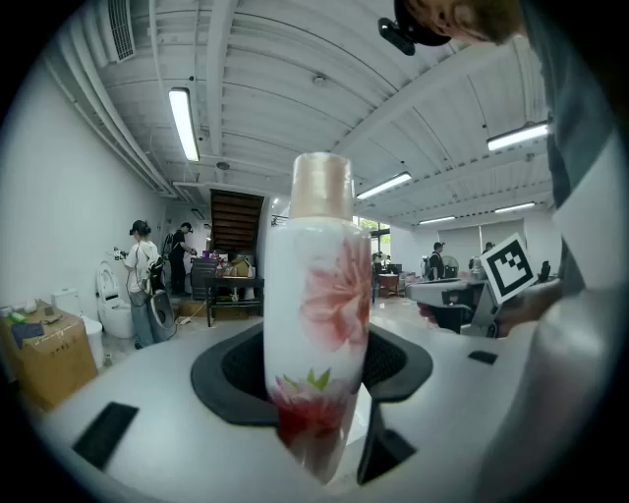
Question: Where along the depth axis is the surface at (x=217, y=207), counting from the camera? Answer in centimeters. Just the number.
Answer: 328.8

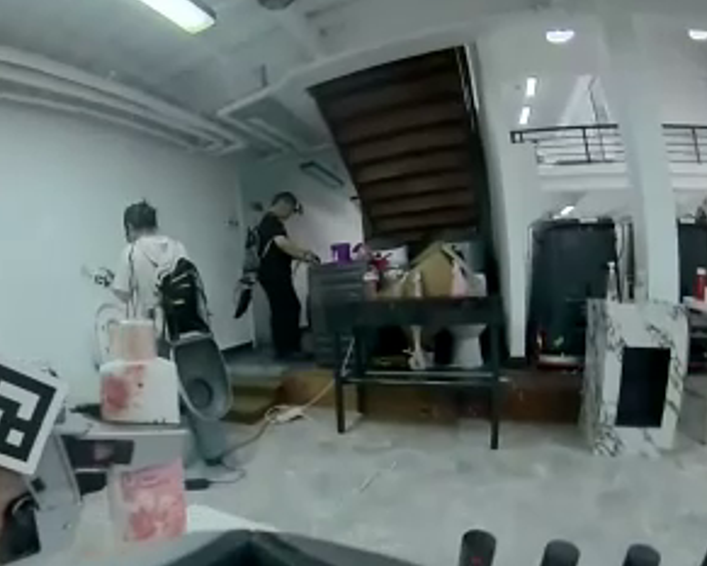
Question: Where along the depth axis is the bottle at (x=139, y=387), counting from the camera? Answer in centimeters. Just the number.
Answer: 24.3

